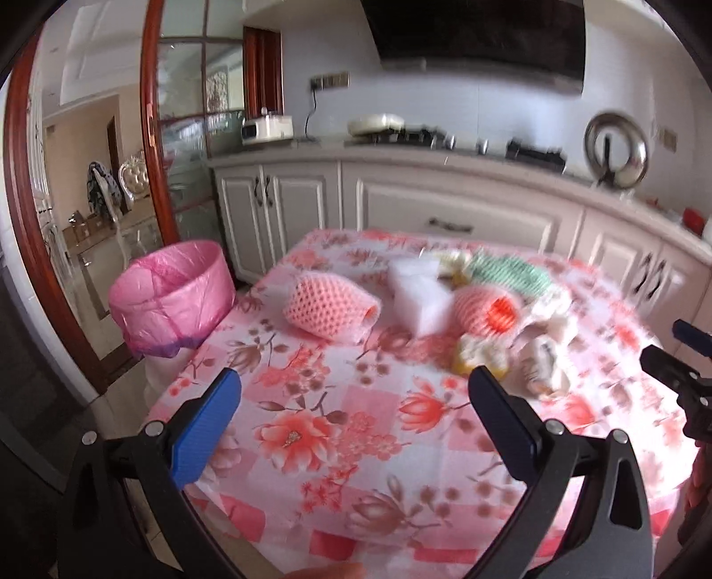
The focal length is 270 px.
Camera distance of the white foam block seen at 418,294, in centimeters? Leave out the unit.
32.9
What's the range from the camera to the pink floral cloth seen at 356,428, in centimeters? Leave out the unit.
24.9
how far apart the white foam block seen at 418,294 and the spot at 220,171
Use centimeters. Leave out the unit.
123.3
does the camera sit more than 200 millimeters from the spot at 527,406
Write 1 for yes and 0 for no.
0
